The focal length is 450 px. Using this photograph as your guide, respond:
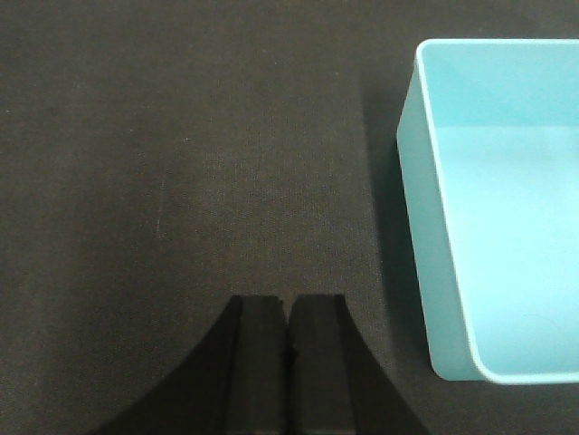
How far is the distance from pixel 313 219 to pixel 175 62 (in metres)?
0.215

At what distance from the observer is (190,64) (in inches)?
17.73

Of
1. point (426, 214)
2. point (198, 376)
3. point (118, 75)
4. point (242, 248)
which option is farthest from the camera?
point (118, 75)

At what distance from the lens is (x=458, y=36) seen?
0.475m

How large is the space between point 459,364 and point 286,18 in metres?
0.372

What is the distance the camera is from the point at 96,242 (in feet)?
1.207

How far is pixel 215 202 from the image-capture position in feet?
1.268

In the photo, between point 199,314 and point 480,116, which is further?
point 480,116

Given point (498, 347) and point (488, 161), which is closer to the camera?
point (498, 347)

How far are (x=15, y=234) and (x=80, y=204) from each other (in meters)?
0.054

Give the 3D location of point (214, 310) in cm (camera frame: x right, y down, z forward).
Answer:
(-5.0, 8.7, 34.7)

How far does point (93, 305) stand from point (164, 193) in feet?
0.346

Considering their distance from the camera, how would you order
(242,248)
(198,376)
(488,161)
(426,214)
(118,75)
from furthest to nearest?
(118,75), (488,161), (242,248), (426,214), (198,376)

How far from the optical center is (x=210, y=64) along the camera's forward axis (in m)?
0.451

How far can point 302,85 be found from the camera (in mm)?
443

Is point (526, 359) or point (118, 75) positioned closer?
point (526, 359)

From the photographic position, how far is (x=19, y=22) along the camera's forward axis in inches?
18.53

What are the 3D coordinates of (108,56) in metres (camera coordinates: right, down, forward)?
(-0.171, -0.142, 0.452)

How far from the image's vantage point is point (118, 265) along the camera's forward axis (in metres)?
0.360

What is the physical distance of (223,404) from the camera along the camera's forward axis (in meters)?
0.072

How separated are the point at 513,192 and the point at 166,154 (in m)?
0.309

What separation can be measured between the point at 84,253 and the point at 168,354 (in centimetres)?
10.8

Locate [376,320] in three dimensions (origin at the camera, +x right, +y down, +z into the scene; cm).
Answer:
(7.5, 9.4, 34.7)
